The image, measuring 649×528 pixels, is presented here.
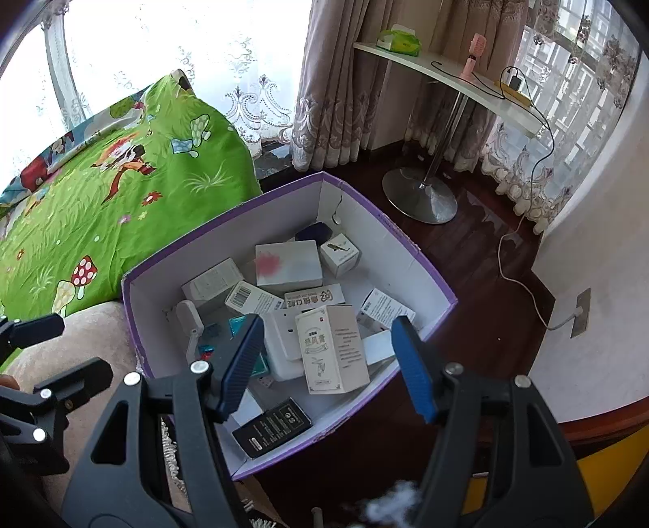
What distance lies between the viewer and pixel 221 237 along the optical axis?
29.3 cm

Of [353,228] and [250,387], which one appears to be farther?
[353,228]

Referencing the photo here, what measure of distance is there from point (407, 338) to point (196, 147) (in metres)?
0.40

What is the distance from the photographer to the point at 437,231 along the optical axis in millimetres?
1130

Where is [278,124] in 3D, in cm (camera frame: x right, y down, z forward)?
(-23.4, -59.9, 104.0)

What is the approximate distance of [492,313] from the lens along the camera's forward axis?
905 mm

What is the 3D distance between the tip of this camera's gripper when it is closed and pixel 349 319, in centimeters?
14.7

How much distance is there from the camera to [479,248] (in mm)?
1104

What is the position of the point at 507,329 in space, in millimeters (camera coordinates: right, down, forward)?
(795, 336, 863)

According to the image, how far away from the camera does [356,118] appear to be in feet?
3.26

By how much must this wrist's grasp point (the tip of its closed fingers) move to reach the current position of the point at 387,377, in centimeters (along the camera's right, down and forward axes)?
(5.3, 7.5, 7.3)

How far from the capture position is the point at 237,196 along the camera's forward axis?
0.989 ft

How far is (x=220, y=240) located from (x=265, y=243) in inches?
3.10

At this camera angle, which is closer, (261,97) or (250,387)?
(250,387)

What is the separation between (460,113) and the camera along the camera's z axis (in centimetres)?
80.9

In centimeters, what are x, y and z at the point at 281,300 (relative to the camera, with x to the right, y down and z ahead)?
(-5.8, 5.8, 30.1)

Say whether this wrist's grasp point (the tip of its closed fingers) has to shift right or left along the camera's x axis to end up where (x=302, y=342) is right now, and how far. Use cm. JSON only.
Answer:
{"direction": "left", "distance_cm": 3.0}

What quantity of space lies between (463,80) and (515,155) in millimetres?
748

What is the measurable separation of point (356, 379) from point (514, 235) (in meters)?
1.45

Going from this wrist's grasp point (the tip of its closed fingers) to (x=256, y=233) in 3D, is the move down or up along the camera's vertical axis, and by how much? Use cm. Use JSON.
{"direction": "up", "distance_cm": 6.4}

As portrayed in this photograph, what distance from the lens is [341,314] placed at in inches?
10.51

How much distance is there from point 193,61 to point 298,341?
856 millimetres

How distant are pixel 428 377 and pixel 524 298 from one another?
1306 millimetres

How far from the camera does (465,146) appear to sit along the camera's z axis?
1185 mm

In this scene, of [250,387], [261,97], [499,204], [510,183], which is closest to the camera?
[250,387]

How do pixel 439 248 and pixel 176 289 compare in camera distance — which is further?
pixel 439 248

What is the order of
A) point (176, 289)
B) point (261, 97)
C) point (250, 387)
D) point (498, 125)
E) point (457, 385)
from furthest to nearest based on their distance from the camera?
point (498, 125), point (261, 97), point (176, 289), point (250, 387), point (457, 385)
